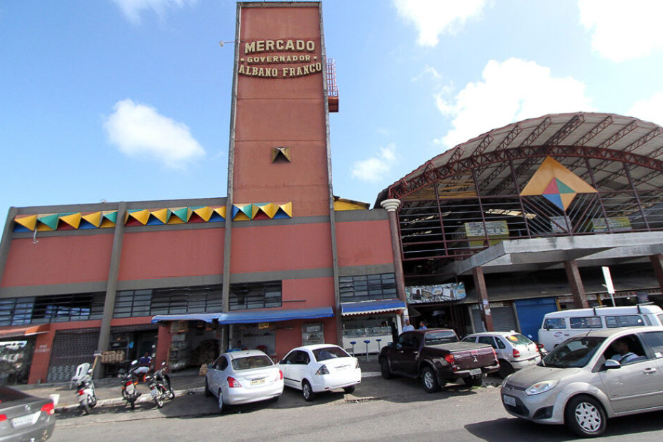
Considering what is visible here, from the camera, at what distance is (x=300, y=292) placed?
58.2 feet

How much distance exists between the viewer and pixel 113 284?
17.4m

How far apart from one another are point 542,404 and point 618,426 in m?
1.53

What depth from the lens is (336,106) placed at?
76.7 feet

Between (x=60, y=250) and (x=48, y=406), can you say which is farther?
(x=60, y=250)

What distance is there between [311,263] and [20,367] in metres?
14.4

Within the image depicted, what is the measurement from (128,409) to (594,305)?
94.8 feet

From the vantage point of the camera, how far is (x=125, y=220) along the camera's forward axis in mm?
18381

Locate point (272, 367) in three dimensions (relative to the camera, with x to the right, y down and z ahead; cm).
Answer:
(-166, 410, 974)

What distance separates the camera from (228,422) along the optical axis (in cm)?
832

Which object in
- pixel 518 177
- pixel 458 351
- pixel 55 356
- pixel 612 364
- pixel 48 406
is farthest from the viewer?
pixel 518 177

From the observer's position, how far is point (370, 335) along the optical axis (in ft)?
59.0

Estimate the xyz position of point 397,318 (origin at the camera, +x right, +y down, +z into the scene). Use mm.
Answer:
(3435, 5086, 18098)

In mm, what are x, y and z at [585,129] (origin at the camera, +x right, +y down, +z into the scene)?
(17464, -6291, 23334)

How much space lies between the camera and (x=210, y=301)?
17893mm

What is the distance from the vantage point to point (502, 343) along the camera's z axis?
1132cm

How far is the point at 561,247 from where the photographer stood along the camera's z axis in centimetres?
1770

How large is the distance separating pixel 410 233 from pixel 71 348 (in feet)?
81.6

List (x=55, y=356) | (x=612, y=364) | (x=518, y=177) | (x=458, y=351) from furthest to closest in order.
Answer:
(x=518, y=177) → (x=55, y=356) → (x=458, y=351) → (x=612, y=364)

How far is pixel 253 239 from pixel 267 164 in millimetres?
4443

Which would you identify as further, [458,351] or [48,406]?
[458,351]

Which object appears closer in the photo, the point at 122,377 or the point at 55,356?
the point at 122,377

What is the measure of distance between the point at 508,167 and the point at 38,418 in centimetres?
2771
